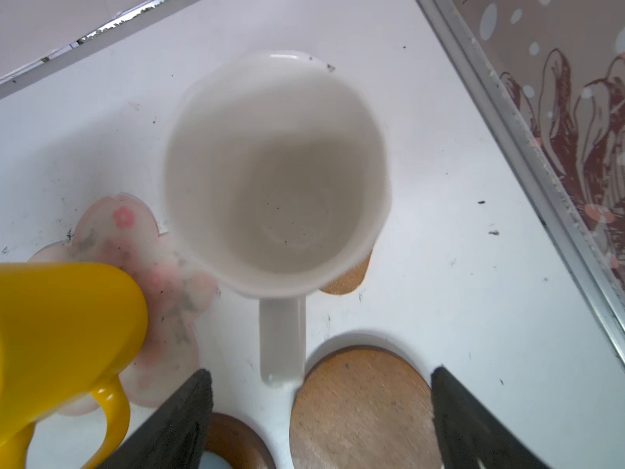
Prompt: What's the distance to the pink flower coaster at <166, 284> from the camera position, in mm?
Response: Approx. 209 millimetres.

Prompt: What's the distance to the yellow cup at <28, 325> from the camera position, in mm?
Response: Approx. 118 millimetres.

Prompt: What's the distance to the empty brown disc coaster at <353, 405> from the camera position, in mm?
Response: Approx. 187 millimetres.

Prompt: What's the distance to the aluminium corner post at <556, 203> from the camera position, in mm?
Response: Approx. 245 millimetres.

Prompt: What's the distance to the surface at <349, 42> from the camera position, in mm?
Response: Approx. 222 millimetres.

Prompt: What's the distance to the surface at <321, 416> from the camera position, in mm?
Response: Approx. 187 millimetres.

